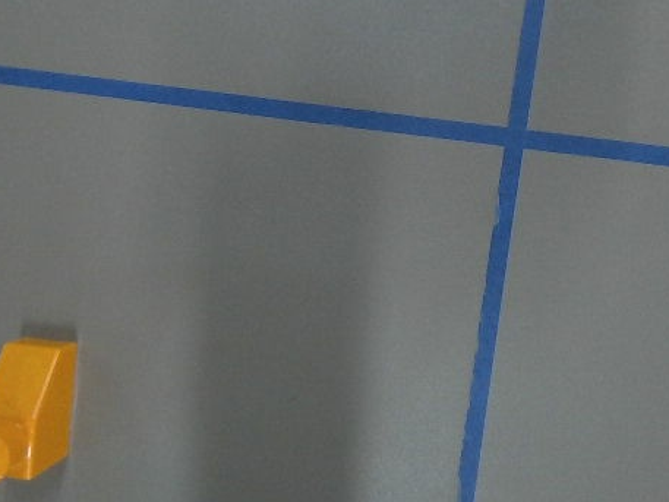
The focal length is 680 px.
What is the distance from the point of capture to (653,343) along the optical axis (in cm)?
34.8

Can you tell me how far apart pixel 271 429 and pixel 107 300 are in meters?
0.114

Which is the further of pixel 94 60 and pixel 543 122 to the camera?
pixel 94 60

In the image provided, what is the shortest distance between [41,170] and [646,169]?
0.325 metres

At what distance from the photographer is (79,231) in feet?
1.240

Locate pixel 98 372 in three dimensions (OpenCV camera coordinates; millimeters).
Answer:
(-129, 67, 381)

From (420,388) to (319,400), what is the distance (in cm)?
5.5

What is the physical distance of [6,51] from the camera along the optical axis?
37.7cm

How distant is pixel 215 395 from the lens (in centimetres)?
37.4

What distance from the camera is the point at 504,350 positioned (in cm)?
35.6

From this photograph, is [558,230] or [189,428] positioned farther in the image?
[189,428]

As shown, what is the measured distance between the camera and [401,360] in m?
0.362

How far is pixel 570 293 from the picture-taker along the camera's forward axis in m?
0.351

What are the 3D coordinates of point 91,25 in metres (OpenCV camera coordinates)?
(-0.133, -0.124, 0.371)

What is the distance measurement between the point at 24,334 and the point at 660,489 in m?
0.352

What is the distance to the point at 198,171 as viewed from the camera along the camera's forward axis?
369 mm

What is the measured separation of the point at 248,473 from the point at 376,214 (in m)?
0.157

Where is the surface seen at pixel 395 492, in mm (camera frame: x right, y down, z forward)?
(33, 129, 366)

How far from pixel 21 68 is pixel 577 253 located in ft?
1.045

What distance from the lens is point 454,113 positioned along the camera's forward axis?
13.88 inches
